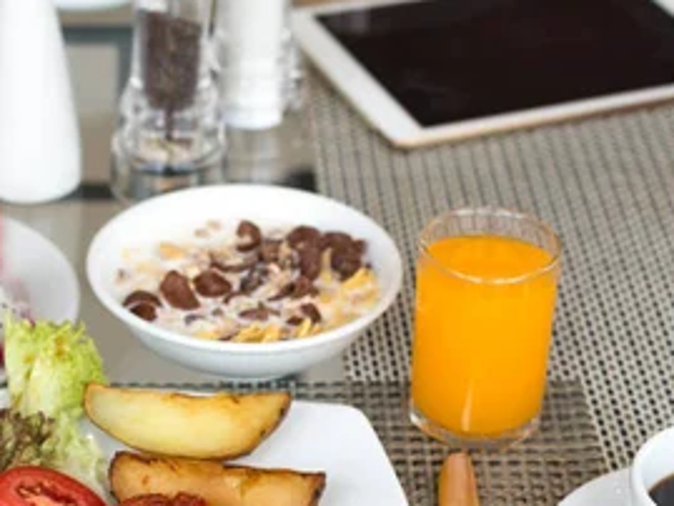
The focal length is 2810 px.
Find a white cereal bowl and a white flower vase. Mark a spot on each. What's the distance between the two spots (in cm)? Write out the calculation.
White cereal bowl: at (231, 211), depth ≈ 126.8 cm
White flower vase: at (26, 66), depth ≈ 129.6 cm
Offset across the image ≈ 11.7 cm
Depth offset = 129.6 - 126.8 = 2.8 cm
Distance = √(offset across the image² + depth offset²) = √(11.7² + 2.8²) = 12.0 cm
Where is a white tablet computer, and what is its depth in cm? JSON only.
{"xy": [524, 48], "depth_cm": 143.9}
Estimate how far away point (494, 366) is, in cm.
114.9
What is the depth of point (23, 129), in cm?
130.6
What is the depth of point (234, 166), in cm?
135.8
